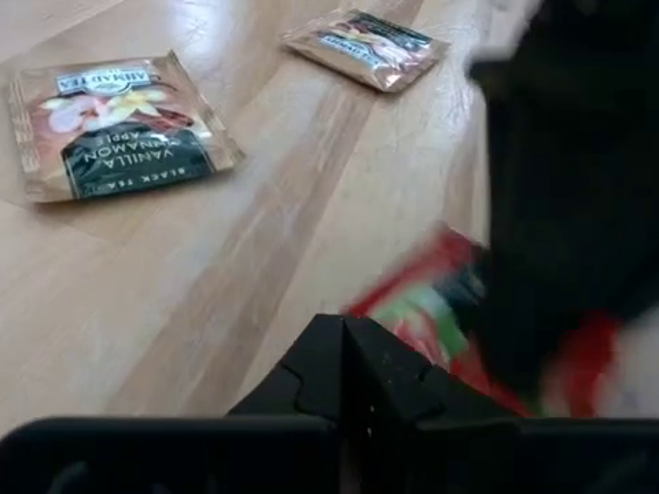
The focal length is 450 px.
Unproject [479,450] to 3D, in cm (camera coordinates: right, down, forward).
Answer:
(1.4, 2.0, 4.4)

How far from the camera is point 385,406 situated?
0.228ft

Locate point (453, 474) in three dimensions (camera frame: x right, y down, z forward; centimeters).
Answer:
(1.3, 2.5, 4.9)

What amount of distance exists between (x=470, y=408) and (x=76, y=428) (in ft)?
0.163

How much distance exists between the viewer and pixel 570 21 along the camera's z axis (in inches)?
4.21

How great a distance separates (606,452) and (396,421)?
3.2cm

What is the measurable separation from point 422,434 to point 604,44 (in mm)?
100

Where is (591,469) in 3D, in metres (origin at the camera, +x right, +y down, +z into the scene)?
(0.021, 0.018, 0.038)

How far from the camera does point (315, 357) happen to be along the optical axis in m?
0.078

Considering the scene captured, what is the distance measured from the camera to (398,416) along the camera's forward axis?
0.209ft

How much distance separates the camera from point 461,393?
67mm

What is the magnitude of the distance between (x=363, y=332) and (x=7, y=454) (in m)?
0.066

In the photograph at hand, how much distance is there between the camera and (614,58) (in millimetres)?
106

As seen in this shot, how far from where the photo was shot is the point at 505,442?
0.040 meters

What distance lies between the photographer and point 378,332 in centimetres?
9.1

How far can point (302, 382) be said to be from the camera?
6.8cm
